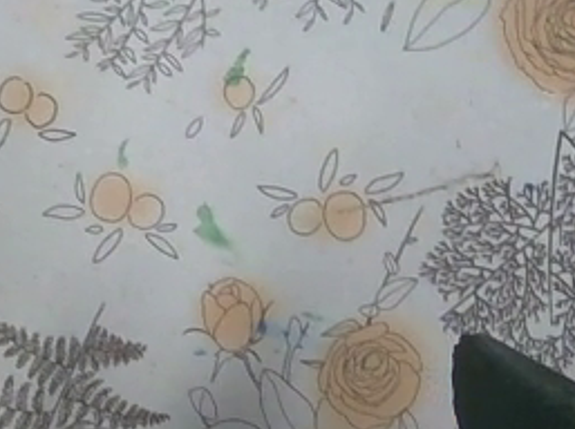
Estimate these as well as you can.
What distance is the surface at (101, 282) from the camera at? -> 22.8 cm
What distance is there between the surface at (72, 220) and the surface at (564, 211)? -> 12.8 cm
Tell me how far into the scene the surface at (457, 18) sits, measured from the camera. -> 23.1 cm
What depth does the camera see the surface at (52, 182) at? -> 22.7 cm
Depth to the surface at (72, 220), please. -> 22.7 cm
